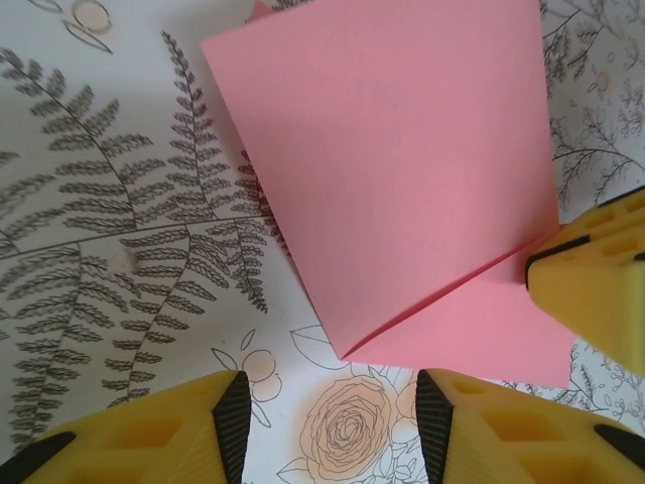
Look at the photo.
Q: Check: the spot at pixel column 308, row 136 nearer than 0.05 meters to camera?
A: No
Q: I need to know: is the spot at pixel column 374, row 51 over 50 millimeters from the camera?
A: Yes
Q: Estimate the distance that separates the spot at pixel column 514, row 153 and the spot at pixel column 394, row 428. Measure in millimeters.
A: 107 millimeters
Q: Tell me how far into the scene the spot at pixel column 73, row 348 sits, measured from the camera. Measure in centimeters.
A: 9.4 centimeters
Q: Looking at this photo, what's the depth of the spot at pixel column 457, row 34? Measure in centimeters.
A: 11.1 centimeters
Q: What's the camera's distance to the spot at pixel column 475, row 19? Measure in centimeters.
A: 11.1 centimeters
